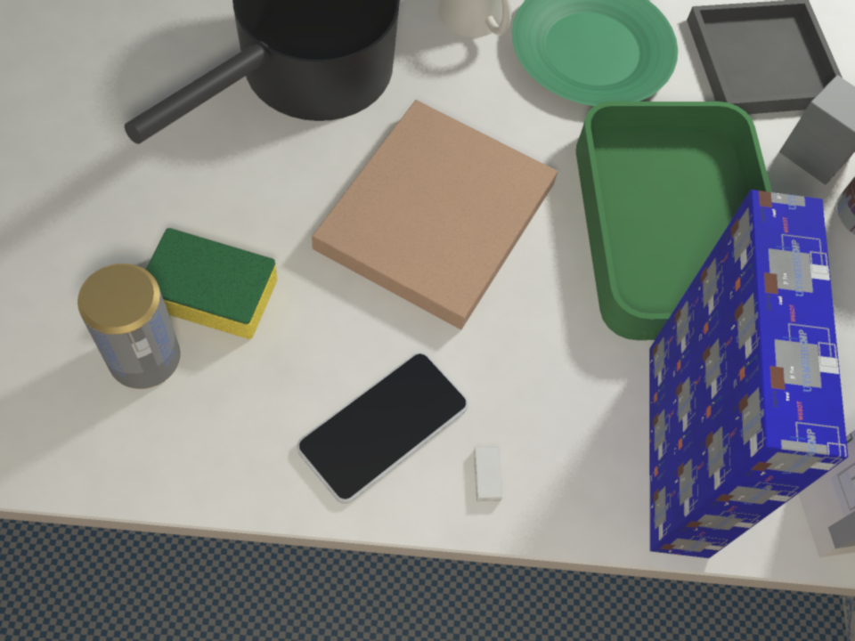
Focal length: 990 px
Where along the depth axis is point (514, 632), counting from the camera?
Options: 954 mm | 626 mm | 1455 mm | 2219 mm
1455 mm
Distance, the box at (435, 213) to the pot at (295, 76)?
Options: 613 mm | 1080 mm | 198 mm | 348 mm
198 mm
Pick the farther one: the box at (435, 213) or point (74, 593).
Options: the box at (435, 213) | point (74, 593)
point (74, 593)
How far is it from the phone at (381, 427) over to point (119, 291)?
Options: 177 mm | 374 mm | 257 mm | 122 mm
257 mm
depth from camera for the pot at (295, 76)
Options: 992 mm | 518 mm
992 mm
